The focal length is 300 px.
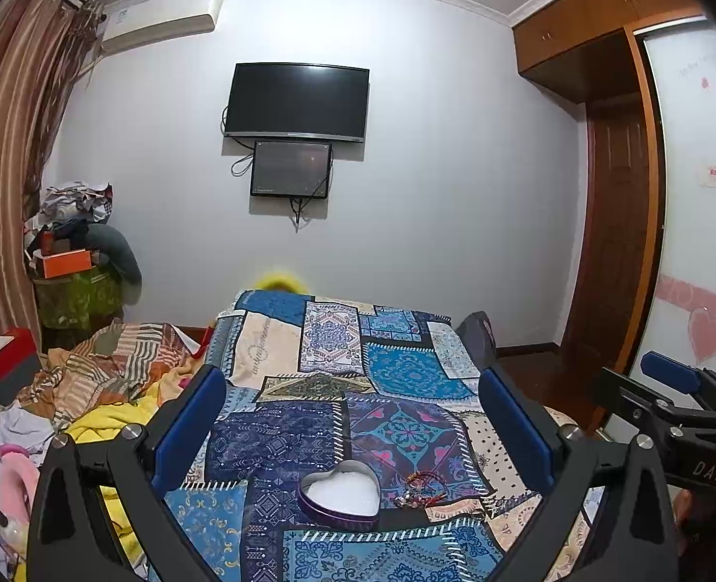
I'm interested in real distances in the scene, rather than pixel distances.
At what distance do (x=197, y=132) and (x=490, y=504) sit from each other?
185.4cm

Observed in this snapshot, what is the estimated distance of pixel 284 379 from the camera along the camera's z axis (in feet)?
2.158

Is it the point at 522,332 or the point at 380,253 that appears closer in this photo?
the point at 380,253

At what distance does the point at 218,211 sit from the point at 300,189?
0.466m

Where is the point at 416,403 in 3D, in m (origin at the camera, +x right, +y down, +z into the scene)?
(0.113, 0.219, 0.552)

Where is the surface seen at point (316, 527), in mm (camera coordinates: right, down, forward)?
(-45, 268, 261)

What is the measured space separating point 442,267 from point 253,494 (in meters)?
1.619

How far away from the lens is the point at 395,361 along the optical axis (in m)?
0.818

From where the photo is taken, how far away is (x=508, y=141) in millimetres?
1583

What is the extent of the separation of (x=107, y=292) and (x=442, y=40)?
8.147 ft

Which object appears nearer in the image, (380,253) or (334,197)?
(334,197)

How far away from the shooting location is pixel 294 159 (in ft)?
4.515

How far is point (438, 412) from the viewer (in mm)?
511

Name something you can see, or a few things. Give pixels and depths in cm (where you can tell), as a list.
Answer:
- purple heart-shaped tin [341,496]: 29.6 cm
- red box [7,358]
- TV [296,101]: 129.5 cm
- patchwork bedspread [350,358]: 79.4 cm

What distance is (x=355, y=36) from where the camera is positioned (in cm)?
128.1

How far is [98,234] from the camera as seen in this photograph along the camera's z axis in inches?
43.20

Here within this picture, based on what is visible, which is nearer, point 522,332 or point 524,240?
point 524,240

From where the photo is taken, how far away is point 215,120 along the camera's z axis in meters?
1.308
